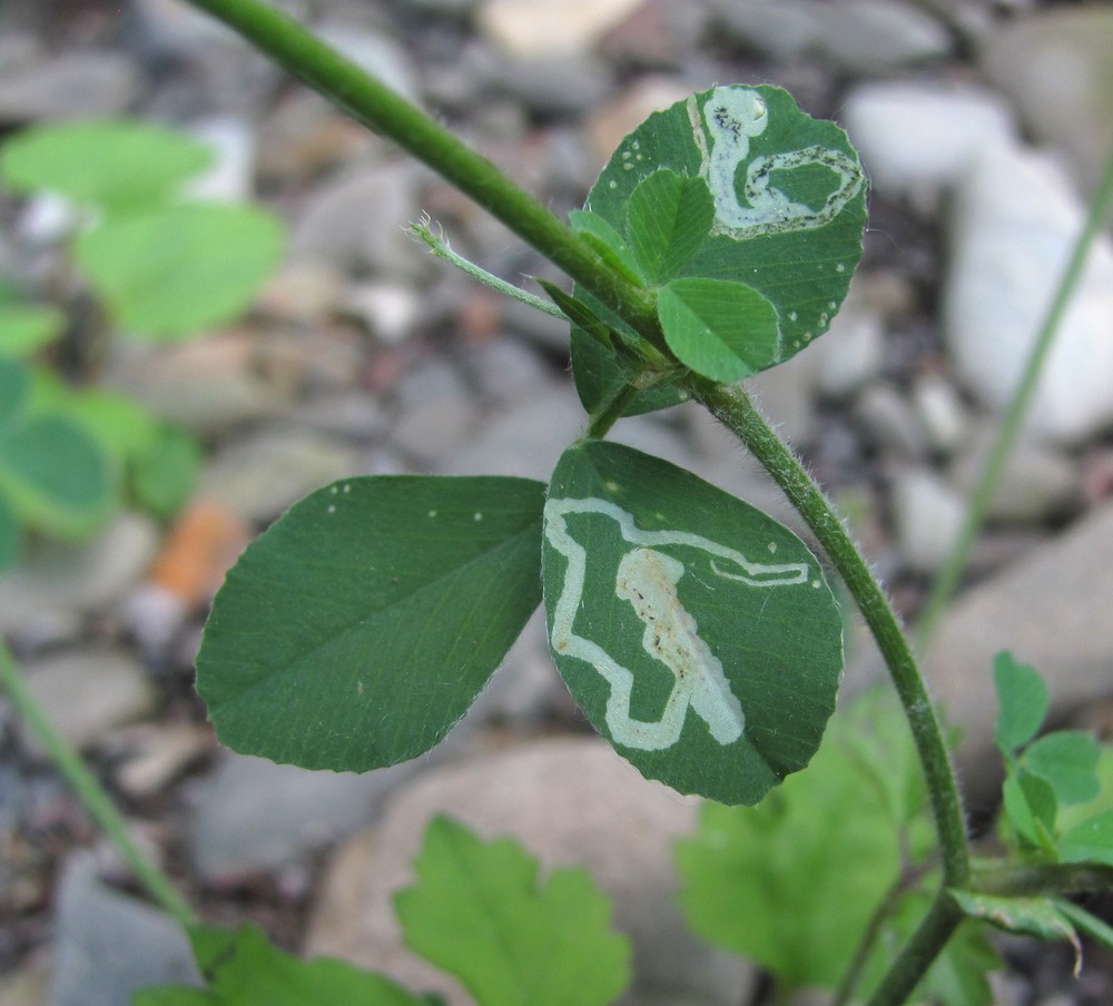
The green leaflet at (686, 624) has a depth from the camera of 0.078 metres.
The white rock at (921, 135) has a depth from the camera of 0.190 metres.
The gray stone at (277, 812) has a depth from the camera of 0.136 metres.
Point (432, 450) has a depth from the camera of 0.168 metres.
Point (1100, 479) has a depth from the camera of 0.160 metres.
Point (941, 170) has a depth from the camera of 0.189 metres.
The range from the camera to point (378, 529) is 0.079 metres.
